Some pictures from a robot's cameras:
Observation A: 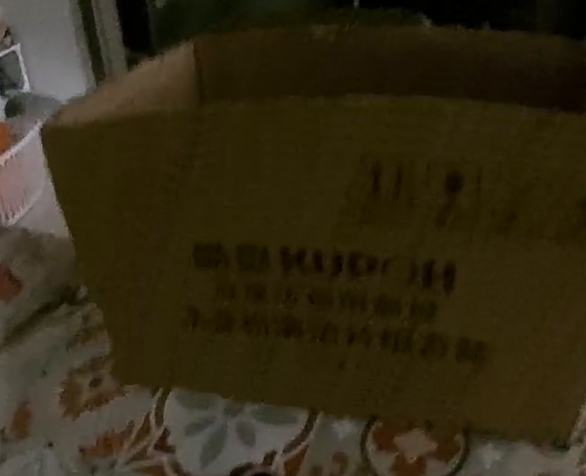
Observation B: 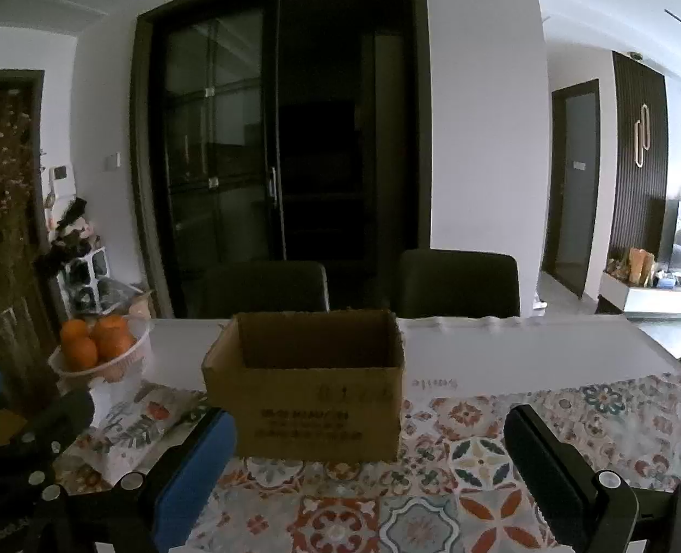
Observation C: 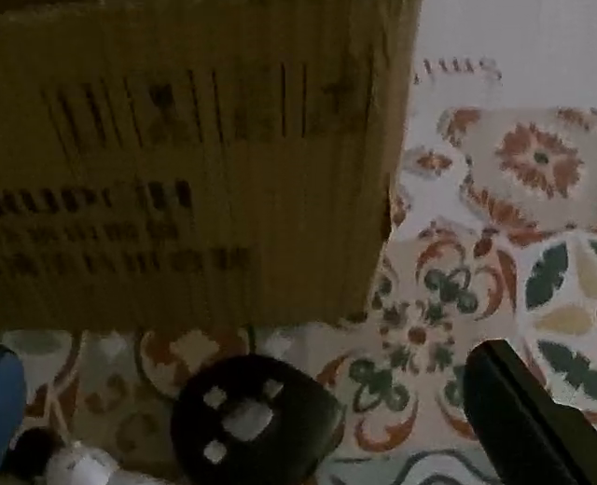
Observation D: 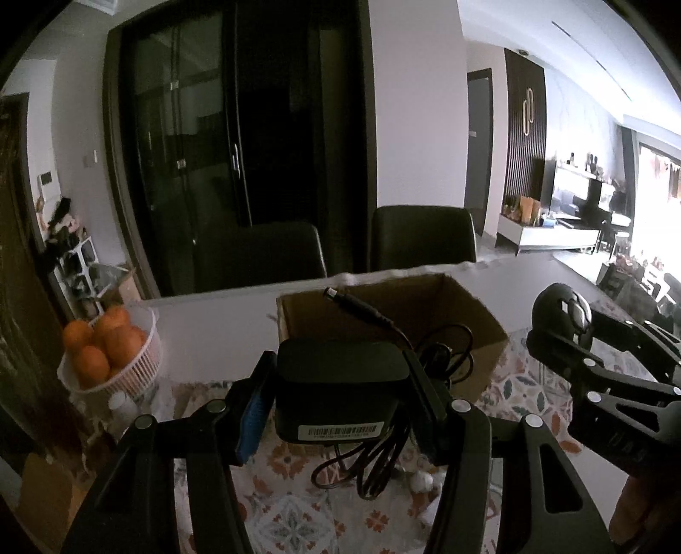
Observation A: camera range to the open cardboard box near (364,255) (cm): 19.5
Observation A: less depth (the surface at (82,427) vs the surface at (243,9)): surface at (82,427)
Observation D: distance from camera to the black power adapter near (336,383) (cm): 8.9
